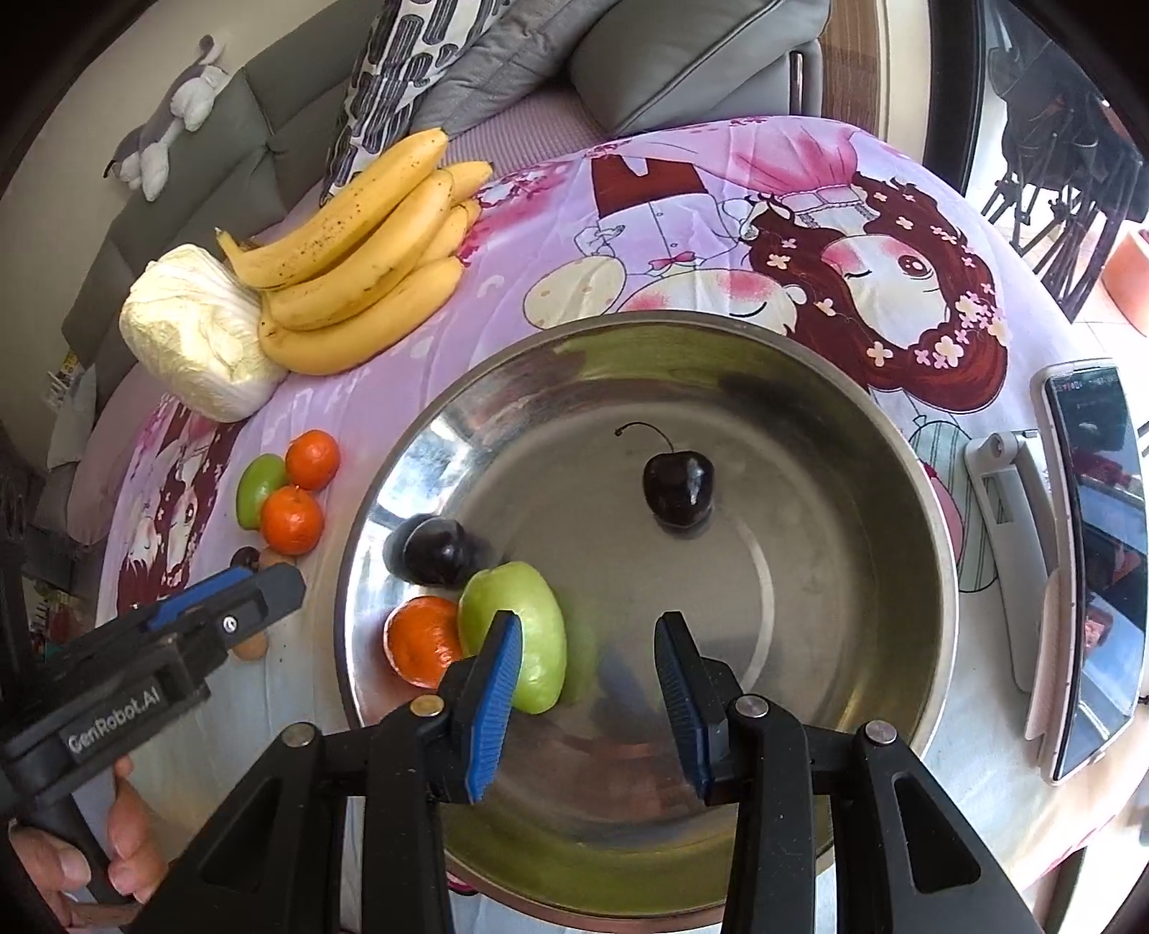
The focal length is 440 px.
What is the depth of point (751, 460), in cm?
16.7
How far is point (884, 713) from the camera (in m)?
0.11
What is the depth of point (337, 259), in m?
0.23
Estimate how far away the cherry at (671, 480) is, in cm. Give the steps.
Actual span ~ 2.7 cm
Opposite edges: (642, 482), (714, 478)
Apparent span = sqrt((714 - 642)**2 + (482 - 478)**2) = 72 px
Depth = focal length * actual span / apparent span = 440 * 2.7 / 72 = 16.5 cm
